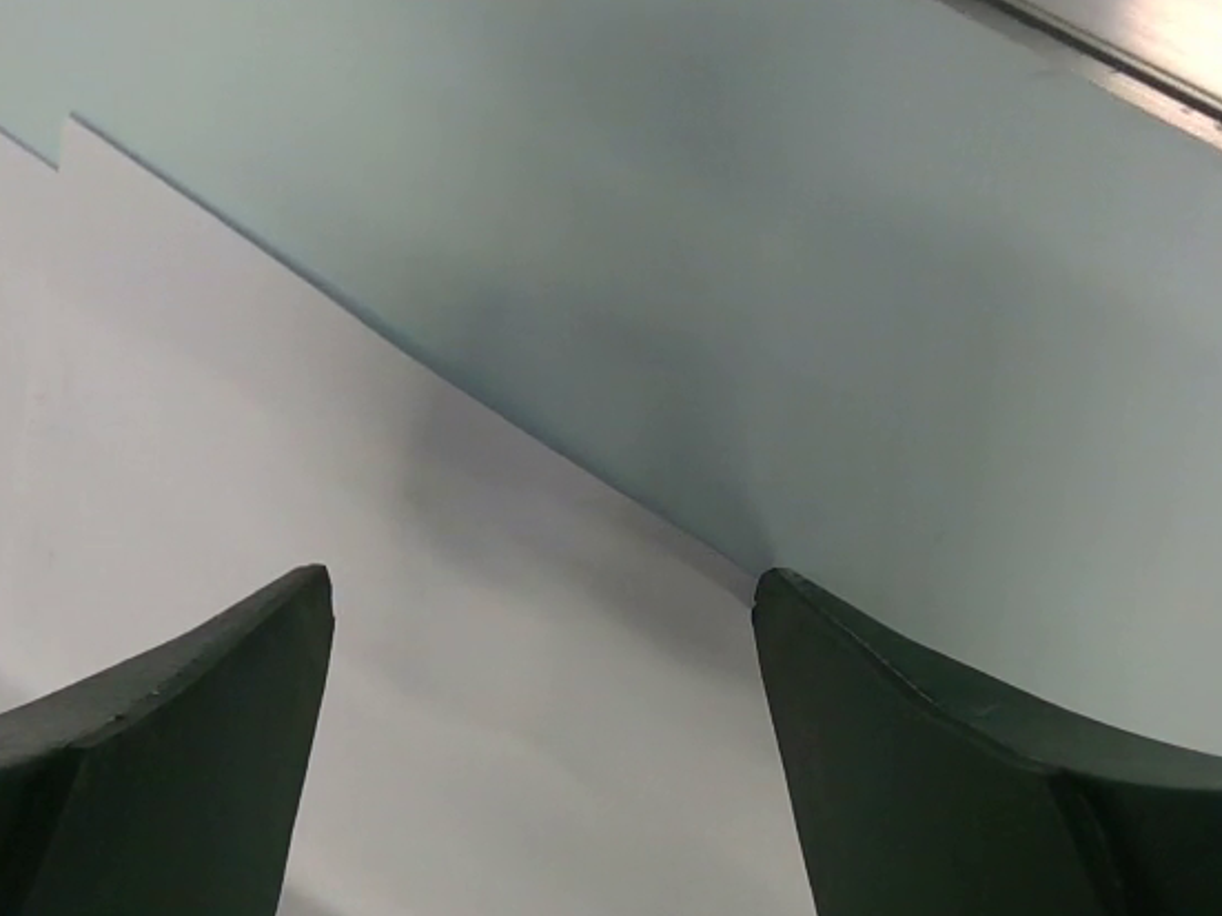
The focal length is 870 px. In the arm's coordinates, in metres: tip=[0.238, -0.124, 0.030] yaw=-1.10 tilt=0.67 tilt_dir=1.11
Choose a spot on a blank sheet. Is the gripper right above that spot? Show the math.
Blank sheet: at (273, 502)
Where the gripper would land: (598, 515)
Gap right in the picture ≈ -0.084 m
Gap up in the picture ≈ -0.010 m
Picture right, in the arm's axes = (cos(yaw), sin(yaw)) = (cos(-1.10), sin(-1.10)) = (0.454, -0.891)
Picture up, in the arm's axes = (-sin(yaw), cos(yaw)) = (0.891, 0.454)
Move = gap right × picture right + gap up × picture up = -0.084 × (0.454, -0.891) + (-0.010) × (0.891, 0.454) = (-0.047, 0.070) m
Goal = tip + move = (0.238, -0.124) + (-0.047, 0.070) = (0.191, -0.054) m
Distance to move = √((-0.047)² + 0.070²) = 0.084 m
Lined up (within 0.02 m)? 0.084 ≥ 0.02, so no
